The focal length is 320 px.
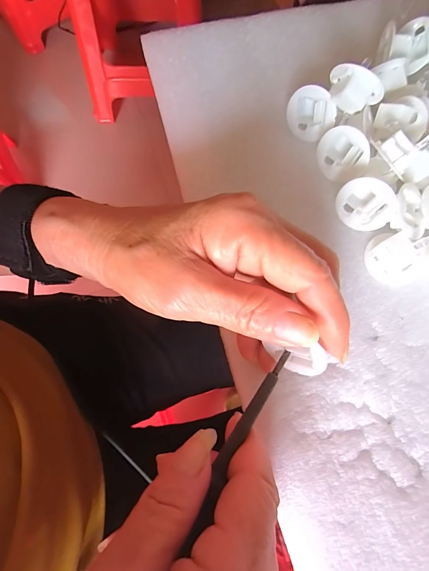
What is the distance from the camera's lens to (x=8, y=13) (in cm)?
115.6

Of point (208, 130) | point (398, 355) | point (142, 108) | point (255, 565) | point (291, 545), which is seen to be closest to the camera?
point (255, 565)

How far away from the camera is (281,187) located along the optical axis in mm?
222

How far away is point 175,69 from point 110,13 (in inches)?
48.74

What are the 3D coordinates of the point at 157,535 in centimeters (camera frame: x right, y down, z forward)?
(-2.0, 8.8, 11.1)

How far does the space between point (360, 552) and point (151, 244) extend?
17.5 cm

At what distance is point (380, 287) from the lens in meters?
0.192

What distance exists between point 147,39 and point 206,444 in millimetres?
275

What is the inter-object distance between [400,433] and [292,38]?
28.1 centimetres

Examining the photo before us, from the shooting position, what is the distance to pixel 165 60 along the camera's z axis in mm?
236

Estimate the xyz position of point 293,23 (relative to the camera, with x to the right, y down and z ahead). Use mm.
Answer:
(61, -203, 246)

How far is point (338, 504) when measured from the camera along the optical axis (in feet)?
0.518

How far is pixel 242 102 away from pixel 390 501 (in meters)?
0.260

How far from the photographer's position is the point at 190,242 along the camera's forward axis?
0.134 metres

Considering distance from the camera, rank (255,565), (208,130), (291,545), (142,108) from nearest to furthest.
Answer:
(255,565) → (291,545) → (208,130) → (142,108)

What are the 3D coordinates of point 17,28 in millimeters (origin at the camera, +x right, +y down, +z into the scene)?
(-723, -946, 1168)

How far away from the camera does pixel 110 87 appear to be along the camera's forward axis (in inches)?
41.06

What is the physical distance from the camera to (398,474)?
16.4cm

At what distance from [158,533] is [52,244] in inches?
5.21

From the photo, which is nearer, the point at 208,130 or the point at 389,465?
the point at 389,465

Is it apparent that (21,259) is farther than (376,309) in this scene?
No

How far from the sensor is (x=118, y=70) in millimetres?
988

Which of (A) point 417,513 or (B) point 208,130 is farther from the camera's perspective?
(B) point 208,130
